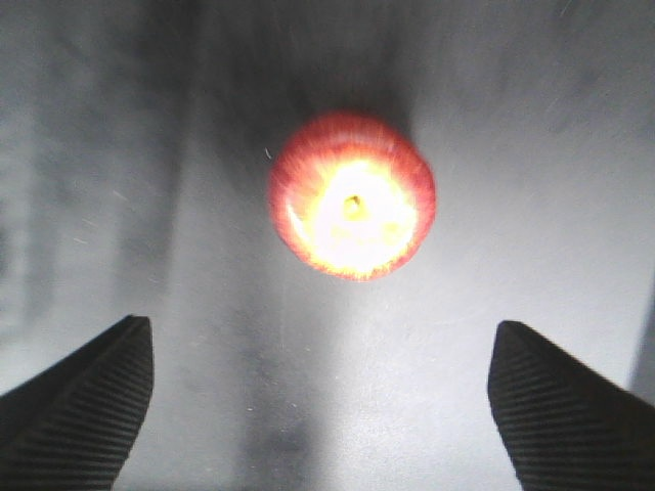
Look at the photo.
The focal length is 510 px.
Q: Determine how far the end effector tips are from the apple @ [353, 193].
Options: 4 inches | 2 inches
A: 4 inches
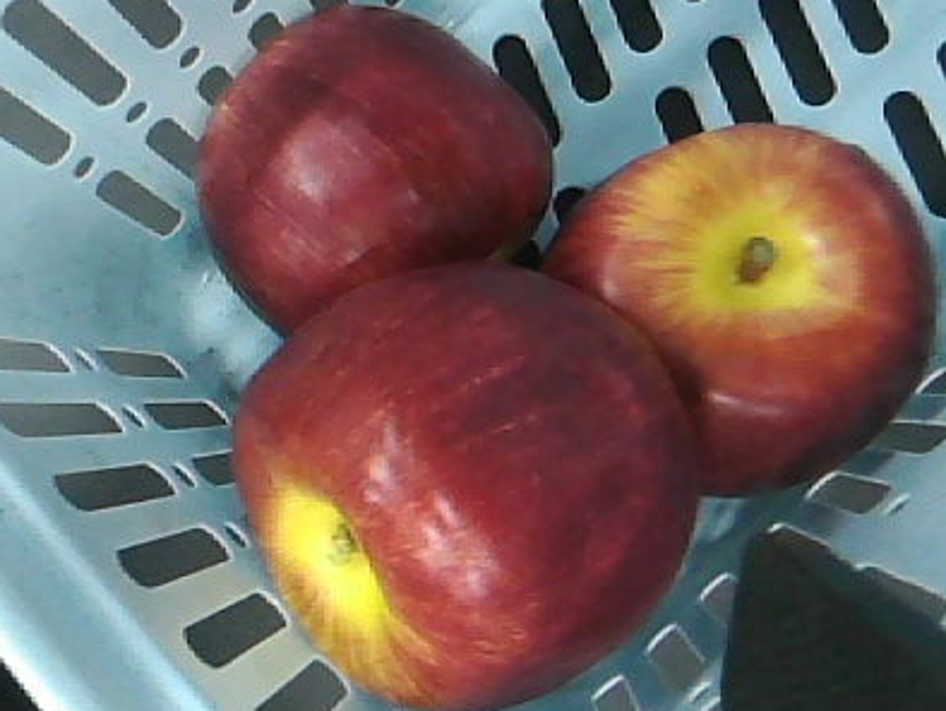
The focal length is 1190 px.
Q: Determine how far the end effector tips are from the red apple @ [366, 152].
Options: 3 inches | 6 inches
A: 6 inches
